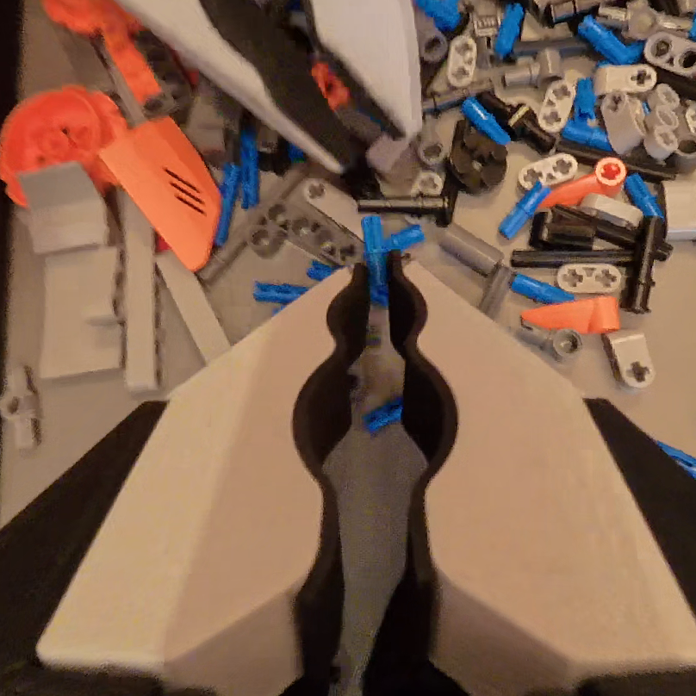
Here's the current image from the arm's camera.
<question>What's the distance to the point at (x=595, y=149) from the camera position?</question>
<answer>17.9 cm.</answer>
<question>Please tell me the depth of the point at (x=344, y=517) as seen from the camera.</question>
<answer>17.4 cm.</answer>
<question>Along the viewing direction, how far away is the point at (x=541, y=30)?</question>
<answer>19.3 cm.</answer>
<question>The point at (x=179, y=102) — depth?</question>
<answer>20.5 cm.</answer>
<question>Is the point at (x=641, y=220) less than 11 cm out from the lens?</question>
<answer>No.</answer>
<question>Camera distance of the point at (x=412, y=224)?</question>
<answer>18.3 cm.</answer>
